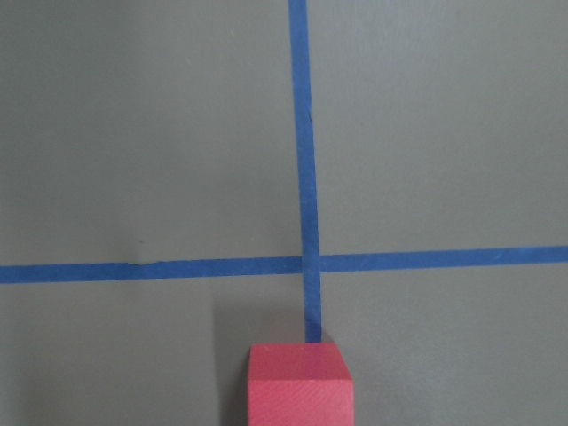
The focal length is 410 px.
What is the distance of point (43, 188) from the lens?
22.9 centimetres

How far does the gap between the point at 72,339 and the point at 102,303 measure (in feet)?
0.087

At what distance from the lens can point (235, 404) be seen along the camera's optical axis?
23.8 cm

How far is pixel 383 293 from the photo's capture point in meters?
0.239

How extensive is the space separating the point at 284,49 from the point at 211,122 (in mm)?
58

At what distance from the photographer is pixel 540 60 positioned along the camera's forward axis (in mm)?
238

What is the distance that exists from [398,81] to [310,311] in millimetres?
141

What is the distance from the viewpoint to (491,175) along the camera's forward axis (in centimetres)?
23.9

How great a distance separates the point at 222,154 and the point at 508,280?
0.183 m

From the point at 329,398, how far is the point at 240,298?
7.6 centimetres

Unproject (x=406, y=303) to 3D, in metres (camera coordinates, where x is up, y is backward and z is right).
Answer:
(-0.052, -0.240, 0.071)

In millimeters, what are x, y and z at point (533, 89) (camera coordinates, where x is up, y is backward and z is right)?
(73, -238, 145)

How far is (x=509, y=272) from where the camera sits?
9.53 inches

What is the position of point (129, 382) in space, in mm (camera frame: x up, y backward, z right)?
(-96, -235, -88)

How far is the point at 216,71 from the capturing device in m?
0.231

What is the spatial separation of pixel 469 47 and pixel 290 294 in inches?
6.88

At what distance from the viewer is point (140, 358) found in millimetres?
235

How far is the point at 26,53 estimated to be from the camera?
0.741 ft
